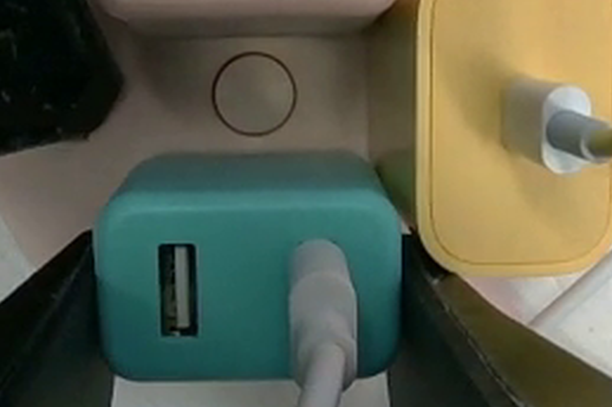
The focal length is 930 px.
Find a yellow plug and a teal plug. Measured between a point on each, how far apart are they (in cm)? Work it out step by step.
Yellow plug: pixel (506, 22), depth ≈ 12.3 cm
Teal plug: pixel (202, 230), depth ≈ 12.2 cm
Difference in the image plane ≈ 4.9 cm
Depth difference = 12.3 - 12.2 = 0.1 cm
Straight-line distance = √(difference in the image plane² + depth difference²) = √(4.9² + 0.1²) = 4.9 cm
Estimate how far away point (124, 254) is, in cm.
12.2
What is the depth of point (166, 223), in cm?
12.2
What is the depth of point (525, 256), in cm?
12.6
